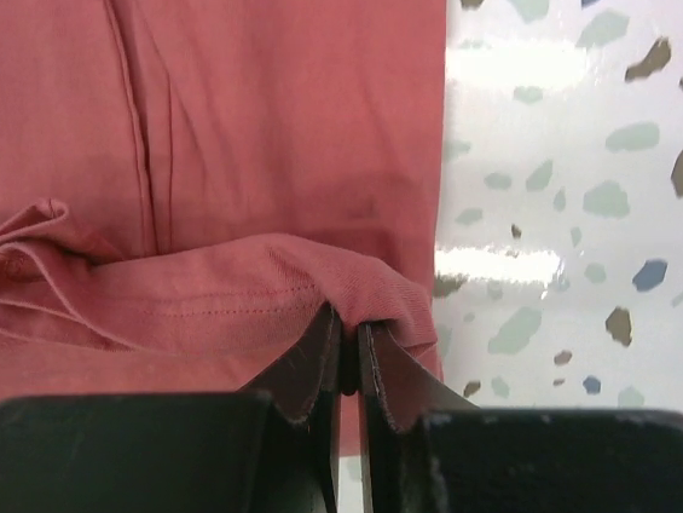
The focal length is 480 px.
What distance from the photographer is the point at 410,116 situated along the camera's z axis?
18.1 cm

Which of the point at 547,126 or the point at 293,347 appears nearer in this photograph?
the point at 293,347

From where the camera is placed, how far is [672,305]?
0.673ft

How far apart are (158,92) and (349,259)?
0.358 ft

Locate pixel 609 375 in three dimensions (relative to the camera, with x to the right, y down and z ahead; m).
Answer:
(0.125, 0.055, 0.216)

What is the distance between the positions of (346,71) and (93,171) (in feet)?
0.357

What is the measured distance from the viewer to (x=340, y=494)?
24.1 centimetres

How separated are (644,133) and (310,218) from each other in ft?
0.457

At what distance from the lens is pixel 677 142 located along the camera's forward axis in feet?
0.614

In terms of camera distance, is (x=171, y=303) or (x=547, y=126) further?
(x=547, y=126)

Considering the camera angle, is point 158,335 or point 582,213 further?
point 582,213

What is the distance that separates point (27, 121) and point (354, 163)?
0.437 ft

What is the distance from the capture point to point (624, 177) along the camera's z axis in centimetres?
19.2

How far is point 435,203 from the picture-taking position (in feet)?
0.614

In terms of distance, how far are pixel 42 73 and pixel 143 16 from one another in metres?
0.047

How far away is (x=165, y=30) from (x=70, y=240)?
0.085 m

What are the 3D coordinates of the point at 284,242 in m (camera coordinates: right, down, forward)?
(-0.018, -0.004, 0.152)

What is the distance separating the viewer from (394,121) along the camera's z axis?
0.180m

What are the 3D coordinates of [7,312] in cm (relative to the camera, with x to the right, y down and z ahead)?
(-11.3, 1.9, 16.2)

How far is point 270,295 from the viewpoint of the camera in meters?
0.156

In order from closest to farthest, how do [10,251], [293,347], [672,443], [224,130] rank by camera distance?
[672,443]
[293,347]
[10,251]
[224,130]

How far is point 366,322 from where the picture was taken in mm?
124

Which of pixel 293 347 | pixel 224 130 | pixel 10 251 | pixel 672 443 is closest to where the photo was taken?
pixel 672 443
